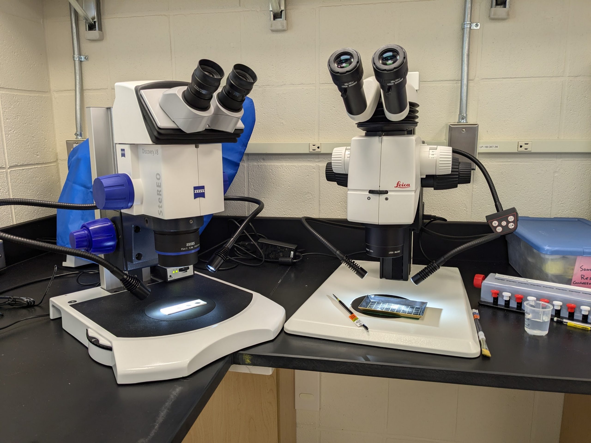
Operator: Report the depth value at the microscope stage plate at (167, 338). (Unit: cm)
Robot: 86.7
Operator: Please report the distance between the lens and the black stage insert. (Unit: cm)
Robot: 103.5
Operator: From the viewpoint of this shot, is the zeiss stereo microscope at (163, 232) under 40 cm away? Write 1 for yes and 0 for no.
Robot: 0
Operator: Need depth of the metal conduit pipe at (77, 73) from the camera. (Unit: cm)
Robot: 147.2
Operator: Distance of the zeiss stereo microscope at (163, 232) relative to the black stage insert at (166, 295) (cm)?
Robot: 16.7
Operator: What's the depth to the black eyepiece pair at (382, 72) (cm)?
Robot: 78.4
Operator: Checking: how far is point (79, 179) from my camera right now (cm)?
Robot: 125.9
